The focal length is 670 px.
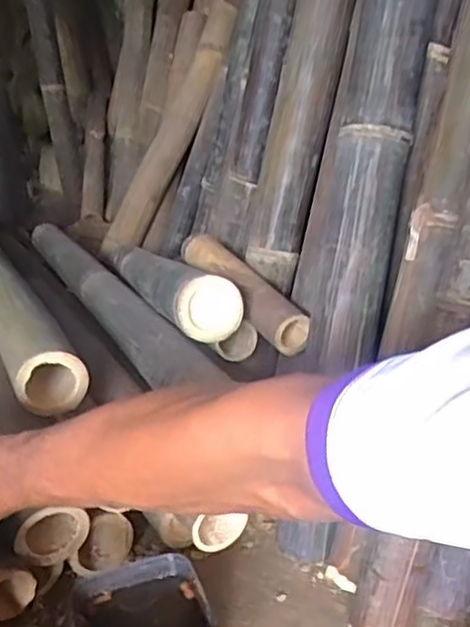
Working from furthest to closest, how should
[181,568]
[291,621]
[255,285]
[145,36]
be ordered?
[145,36], [255,285], [291,621], [181,568]

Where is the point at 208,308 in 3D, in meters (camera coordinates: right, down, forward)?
(-0.029, -0.005, 0.718)

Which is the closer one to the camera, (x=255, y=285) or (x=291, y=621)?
(x=291, y=621)

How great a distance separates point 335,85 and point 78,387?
47.0 centimetres

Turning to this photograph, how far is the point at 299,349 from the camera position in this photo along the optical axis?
75.0 centimetres

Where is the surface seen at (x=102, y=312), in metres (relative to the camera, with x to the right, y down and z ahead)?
(-0.188, -0.001, 0.945)

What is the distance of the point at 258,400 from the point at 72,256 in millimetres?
938

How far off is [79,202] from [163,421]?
5.083 ft

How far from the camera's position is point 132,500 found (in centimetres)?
38.2

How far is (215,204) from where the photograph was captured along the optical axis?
105.3 cm

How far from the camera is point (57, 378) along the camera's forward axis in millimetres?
668

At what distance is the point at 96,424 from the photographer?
1.300ft

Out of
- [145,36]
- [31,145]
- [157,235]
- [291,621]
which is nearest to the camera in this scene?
[291,621]

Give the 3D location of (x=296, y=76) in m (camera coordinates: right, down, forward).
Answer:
(0.071, -0.273, 0.797)

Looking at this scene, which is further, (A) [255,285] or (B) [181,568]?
(A) [255,285]

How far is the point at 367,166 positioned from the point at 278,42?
368 mm

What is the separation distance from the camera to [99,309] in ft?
3.13

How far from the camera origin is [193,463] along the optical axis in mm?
336

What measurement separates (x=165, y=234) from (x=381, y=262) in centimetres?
94.6

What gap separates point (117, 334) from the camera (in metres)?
0.88

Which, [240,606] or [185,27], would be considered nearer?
[240,606]

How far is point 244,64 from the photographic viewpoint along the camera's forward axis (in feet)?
3.38

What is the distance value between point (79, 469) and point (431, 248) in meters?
0.38
